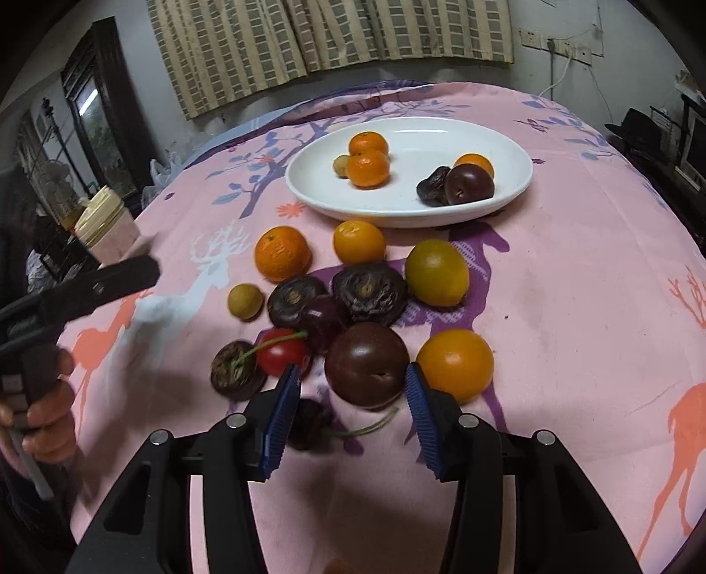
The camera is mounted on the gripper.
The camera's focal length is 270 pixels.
> how far away is the dark plum at pixel column 366, row 362 from the camera in this shot
(Unit: m) A rough figure will do.
0.12m.
> By what amount is the white oval plate at pixel column 507, row 176 deeper than the green-yellow citrus at pixel column 436, row 273? (Unit: m) A rough figure will do.
0.08m.
> The white oval plate at pixel column 507, row 176 to the tan longan at pixel column 245, row 301, how far? (Unit: m) A rough figure will do.
0.27m.
> Between pixel column 178, row 320 and pixel column 189, row 422, which is at greater depth?
Pixel column 178, row 320.
> Find the distance between the tan longan at pixel column 245, row 301 and the camera. (Unit: m) A rough figure will do.
0.18m.
> Depth estimate for the pink deer-print cloth at pixel column 573, row 309, please. (Unit: m) A rough figure will do.
0.14m.
> what is distance of pixel column 494, row 321 to the camera
(Unit: m) A rough figure will do.
0.15m.
